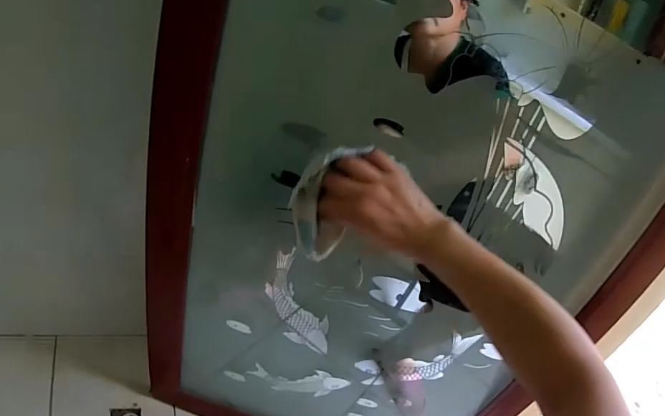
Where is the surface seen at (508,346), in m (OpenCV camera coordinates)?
(0.171, 0.126, 0.382)

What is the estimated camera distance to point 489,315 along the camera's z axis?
40.1cm

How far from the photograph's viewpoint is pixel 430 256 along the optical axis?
0.446 m

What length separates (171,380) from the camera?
0.857 meters

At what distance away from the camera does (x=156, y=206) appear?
598mm

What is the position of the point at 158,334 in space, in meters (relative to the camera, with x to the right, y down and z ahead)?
(-0.332, 0.236, 0.768)

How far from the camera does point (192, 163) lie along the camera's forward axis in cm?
55.7

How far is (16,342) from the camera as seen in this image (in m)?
0.886

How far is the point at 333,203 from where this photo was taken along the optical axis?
48.4 centimetres

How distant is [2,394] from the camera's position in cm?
75.6

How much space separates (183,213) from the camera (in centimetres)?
60.2

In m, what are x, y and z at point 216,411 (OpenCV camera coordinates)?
(-0.278, 0.484, 0.950)
